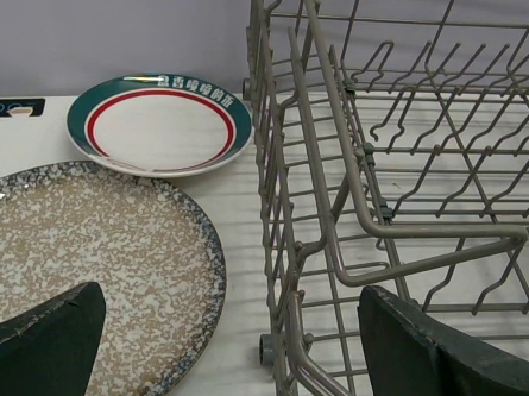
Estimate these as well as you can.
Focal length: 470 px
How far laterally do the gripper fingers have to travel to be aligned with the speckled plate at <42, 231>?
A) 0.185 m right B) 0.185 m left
B
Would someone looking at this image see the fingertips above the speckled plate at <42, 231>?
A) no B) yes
A
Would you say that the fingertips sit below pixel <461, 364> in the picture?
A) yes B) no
B
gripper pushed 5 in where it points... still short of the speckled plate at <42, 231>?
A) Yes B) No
A
